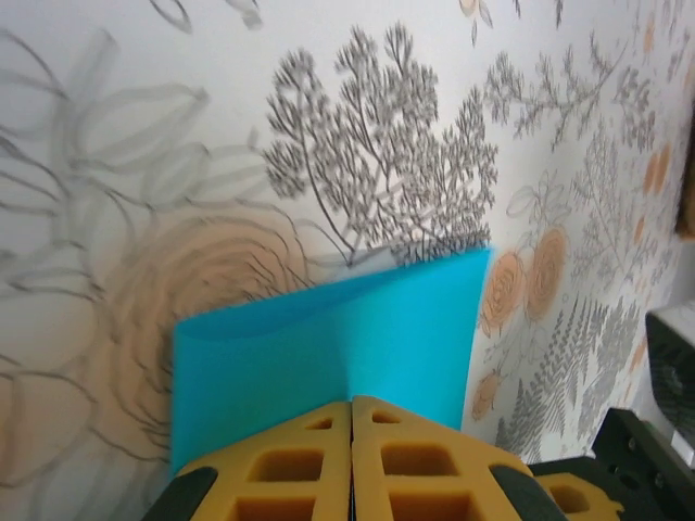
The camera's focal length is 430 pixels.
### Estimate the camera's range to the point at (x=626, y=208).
10.0 in.

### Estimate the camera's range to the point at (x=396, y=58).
3.3 in.

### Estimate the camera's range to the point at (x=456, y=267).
4.5 in.

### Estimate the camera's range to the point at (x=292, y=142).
2.8 in.

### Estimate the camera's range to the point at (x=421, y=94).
3.6 in.

